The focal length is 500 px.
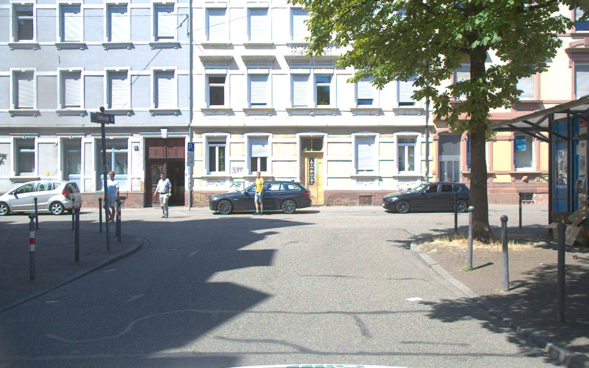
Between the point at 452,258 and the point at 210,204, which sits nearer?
the point at 452,258

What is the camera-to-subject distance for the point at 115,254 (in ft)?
33.5

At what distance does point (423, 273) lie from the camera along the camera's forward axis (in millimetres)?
8269

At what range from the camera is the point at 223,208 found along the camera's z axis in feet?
75.0

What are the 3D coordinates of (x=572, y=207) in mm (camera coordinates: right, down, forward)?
(6280, 582, 11393)

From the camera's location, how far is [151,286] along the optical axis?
740cm

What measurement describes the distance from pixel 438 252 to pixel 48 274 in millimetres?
6961

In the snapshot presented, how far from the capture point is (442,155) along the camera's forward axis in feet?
91.9

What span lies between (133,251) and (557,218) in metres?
9.55

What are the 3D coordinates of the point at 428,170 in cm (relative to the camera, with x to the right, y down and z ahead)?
(723, -57, 2781)

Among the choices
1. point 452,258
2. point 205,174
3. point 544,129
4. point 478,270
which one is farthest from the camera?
point 205,174

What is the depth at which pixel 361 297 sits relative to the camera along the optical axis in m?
6.61

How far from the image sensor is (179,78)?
1096 inches

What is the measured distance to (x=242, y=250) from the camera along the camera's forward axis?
11.0 m

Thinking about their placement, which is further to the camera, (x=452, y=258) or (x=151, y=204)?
(x=151, y=204)

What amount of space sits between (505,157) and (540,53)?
1823cm

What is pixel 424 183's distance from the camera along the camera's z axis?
23793 millimetres

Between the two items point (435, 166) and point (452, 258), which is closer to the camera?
point (452, 258)

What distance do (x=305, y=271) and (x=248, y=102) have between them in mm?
20438

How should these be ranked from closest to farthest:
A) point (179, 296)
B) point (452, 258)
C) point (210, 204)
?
point (179, 296) < point (452, 258) < point (210, 204)

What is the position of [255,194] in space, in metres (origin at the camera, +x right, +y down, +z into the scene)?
(-2.00, 0.58, 22.56)

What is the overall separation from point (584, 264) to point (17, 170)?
28.7 m

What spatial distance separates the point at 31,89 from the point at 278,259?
24532 mm
